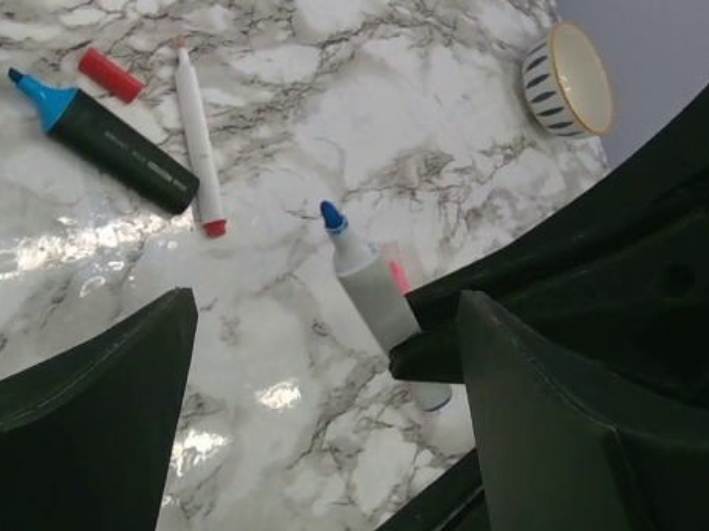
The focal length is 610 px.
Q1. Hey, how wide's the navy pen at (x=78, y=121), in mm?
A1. 24 mm

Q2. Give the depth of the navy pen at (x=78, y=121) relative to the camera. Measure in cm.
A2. 27.5 cm

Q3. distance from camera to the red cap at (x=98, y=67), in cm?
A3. 29.6 cm

